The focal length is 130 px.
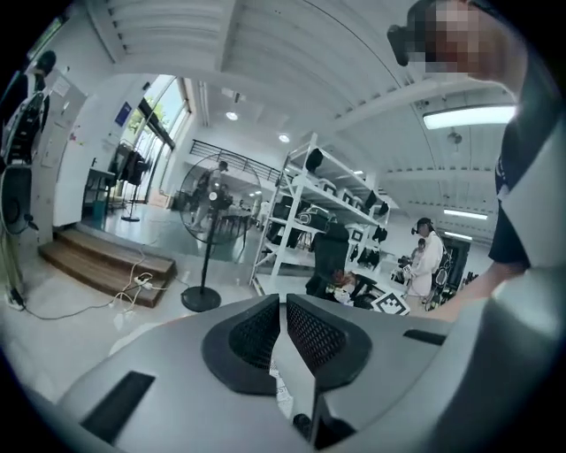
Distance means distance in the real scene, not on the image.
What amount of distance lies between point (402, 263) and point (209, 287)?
3980 millimetres

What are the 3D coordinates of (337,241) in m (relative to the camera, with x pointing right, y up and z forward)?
(0.610, -0.148, 1.434)

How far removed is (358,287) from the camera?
4.114 ft

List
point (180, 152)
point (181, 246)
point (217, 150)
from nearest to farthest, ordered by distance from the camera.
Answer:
1. point (181, 246)
2. point (180, 152)
3. point (217, 150)

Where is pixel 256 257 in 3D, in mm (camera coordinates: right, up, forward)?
(-356, -401, 1798)

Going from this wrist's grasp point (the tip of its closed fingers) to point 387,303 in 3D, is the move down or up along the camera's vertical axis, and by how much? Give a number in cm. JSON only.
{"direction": "down", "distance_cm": 10.8}

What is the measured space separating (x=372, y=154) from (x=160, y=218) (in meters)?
5.05

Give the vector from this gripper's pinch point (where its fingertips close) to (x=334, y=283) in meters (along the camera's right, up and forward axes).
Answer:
(0.372, -0.355, 0.794)

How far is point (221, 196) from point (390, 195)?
14.526 feet

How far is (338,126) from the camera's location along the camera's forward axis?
1.78 m

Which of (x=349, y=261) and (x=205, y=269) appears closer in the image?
(x=205, y=269)

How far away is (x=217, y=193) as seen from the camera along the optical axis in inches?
42.44

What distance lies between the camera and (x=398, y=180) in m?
2.52

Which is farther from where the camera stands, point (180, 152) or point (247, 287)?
point (180, 152)

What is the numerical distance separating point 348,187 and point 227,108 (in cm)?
637.8

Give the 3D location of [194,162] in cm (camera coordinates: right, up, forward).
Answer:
(-436.5, 323.4, 551.5)

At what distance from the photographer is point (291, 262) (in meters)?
1.37

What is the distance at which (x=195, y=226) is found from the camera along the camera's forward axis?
106.3 cm

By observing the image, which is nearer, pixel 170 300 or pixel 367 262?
pixel 170 300

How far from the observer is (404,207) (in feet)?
12.29

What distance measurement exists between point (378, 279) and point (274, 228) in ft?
5.71

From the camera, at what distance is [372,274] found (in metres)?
1.70

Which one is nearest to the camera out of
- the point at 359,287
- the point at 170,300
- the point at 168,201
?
the point at 170,300

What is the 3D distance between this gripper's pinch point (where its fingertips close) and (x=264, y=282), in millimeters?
1755

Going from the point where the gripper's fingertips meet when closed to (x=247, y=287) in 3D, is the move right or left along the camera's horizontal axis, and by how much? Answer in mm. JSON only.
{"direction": "left", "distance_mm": 505}

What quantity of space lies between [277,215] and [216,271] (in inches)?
48.56

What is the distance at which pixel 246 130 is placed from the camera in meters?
6.07
